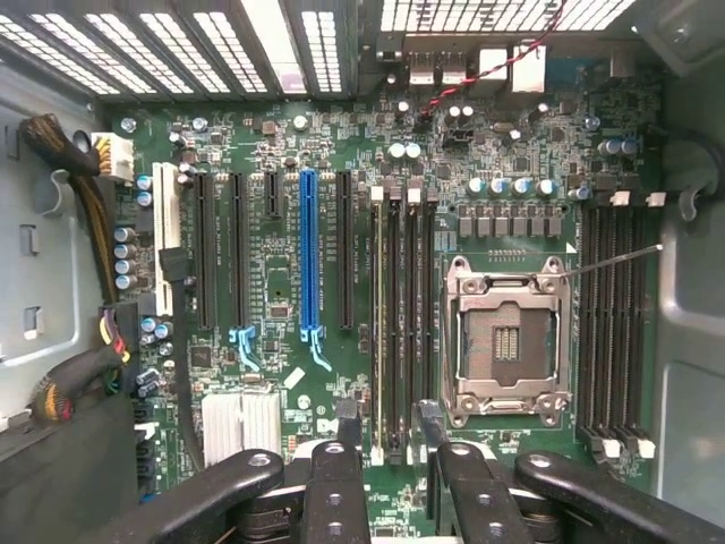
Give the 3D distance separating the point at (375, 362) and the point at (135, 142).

~19.3 cm.

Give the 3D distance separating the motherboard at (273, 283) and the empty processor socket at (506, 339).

~14.4 cm.

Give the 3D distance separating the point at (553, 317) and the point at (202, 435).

~22.6 cm.

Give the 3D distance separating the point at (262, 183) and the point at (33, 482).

~17.8 cm.

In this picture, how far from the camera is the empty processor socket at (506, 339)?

~26.8 cm.

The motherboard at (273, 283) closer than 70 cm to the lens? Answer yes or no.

Yes.

